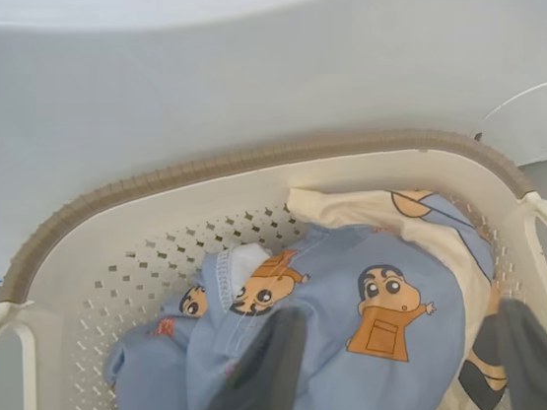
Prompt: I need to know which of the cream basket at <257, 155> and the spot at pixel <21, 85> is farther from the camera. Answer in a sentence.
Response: From the camera's viewpoint, the farther of the cream basket at <257, 155> and the spot at pixel <21, 85> is the cream basket at <257, 155>.

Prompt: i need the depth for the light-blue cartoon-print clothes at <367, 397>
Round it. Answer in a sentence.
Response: The distance between the lens and the light-blue cartoon-print clothes at <367, 397> is 9 inches.

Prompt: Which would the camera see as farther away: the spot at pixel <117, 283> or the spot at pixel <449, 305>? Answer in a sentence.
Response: Of the spot at pixel <117, 283> and the spot at pixel <449, 305>, the more distant from the viewpoint is the spot at pixel <117, 283>.

